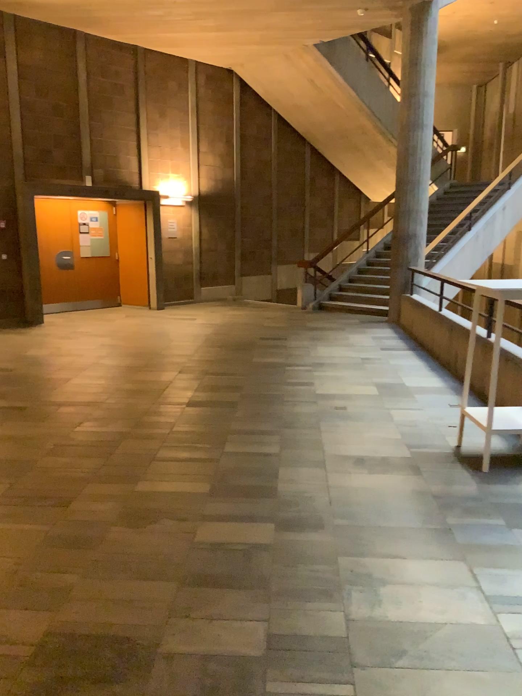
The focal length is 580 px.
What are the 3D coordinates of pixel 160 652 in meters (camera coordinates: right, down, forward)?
(-0.36, 1.14, 2.11)

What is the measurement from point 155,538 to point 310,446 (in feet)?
5.02

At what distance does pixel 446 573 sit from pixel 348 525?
1.89 feet

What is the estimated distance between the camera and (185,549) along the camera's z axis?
2.78m

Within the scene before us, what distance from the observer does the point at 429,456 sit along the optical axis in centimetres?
391

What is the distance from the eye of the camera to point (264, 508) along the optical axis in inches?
126

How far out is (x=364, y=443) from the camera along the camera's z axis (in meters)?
4.16

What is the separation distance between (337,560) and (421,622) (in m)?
0.51

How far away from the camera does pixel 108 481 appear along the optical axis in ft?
11.6

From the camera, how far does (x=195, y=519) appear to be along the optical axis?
3.07m

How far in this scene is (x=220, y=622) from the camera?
226cm

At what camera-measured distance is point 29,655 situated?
6.85 feet

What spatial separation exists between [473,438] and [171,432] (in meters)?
2.21

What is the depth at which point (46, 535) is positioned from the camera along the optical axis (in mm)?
2908

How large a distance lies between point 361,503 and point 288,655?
4.18 ft

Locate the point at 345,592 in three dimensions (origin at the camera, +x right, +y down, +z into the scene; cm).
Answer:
(36, 107, 245)

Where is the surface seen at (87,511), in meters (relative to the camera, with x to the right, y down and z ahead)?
(-0.94, 0.93, 3.16)
